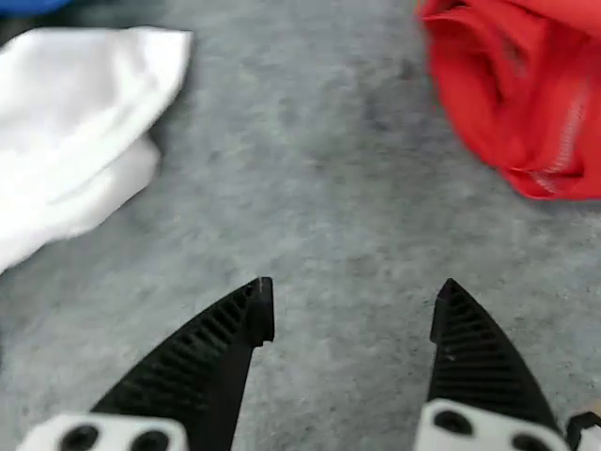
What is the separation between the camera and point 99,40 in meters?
0.194

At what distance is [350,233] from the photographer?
0.222 metres

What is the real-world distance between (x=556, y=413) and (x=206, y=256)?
0.203m

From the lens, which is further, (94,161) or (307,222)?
(307,222)

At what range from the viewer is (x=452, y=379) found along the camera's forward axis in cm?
8.7

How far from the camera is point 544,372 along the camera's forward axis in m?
0.228

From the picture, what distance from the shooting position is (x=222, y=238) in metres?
0.224

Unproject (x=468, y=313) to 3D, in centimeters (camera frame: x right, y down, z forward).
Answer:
(4.6, 2.4, 11.0)

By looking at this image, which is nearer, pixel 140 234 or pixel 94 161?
pixel 94 161

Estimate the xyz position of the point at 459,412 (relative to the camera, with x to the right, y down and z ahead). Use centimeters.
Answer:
(3.0, 3.4, 7.5)

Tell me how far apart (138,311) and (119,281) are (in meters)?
0.019

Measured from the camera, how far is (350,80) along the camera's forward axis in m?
0.219

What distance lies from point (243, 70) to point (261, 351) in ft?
0.481

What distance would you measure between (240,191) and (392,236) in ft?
0.269

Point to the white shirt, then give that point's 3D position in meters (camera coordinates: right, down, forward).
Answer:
(76,132), at (-0.091, -0.038, 0.184)

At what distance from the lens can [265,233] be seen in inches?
8.78

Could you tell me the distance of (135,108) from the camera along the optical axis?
0.650 feet

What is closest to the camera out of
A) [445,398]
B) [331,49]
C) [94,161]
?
[445,398]

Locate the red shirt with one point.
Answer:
(516, 104)
